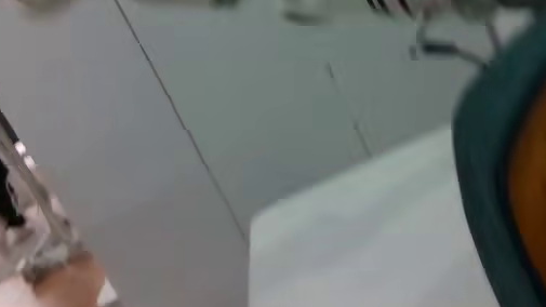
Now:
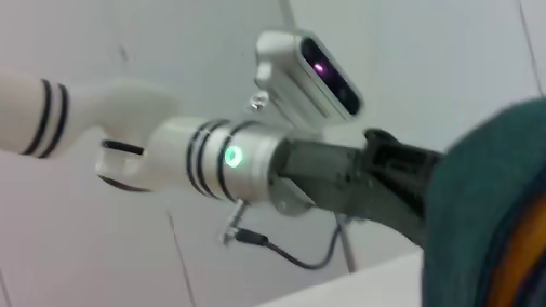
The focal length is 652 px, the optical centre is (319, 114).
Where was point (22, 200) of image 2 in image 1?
[204, 67]
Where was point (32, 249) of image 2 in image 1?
[222, 109]
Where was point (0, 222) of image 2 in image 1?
[190, 89]
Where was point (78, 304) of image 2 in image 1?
[269, 152]
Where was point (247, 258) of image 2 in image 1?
[414, 96]
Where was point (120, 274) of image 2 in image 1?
[300, 122]
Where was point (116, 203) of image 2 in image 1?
[285, 60]
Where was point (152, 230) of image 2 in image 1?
[322, 80]
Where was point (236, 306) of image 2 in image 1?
[410, 141]
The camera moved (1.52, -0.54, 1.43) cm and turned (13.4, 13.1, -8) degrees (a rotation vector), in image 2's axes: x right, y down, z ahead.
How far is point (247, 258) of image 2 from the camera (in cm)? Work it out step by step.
In image 1: (414, 96)
Lens distortion: small
Without the rotation = (414, 96) rotated by (-13.4, -13.1, 8) degrees = (255, 253)
Shift in x = 255 - 247 = 8 px, too small to triangulate
Depth ≈ 144.1 cm
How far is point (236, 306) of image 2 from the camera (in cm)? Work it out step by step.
In image 1: (410, 141)
Lens distortion: small
Without the rotation = (410, 141) rotated by (-13.4, -13.1, 8) degrees = (245, 300)
Shift in x = 245 - 236 = 9 px, too small to triangulate
Depth ≈ 144.1 cm
